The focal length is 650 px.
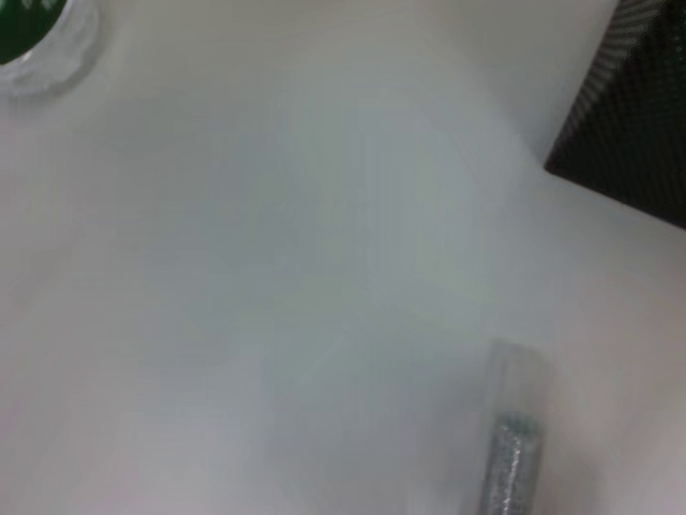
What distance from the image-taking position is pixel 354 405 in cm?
20.2

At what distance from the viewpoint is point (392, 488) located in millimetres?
197

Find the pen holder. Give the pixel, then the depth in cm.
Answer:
(632,118), 15.8 cm

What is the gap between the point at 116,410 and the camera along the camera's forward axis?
0.676 feet

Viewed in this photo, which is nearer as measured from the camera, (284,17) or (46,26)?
(46,26)

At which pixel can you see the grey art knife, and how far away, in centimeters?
(515, 451), 18.9 centimeters

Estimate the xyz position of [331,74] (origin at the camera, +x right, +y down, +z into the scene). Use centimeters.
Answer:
(-0.6, -6.2, 22.0)

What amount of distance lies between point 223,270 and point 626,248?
12.8 cm

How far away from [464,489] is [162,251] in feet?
0.397

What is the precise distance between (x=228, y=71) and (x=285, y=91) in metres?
0.021

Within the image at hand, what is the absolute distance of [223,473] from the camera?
201 millimetres

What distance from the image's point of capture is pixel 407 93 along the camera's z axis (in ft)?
0.714

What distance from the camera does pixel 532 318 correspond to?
203 mm

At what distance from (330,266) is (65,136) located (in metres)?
0.101

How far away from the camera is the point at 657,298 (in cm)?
20.2

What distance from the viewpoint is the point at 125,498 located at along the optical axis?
0.201 meters

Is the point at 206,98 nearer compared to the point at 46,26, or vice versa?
the point at 46,26

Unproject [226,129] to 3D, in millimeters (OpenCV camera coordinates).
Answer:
(-42, -44, 220)
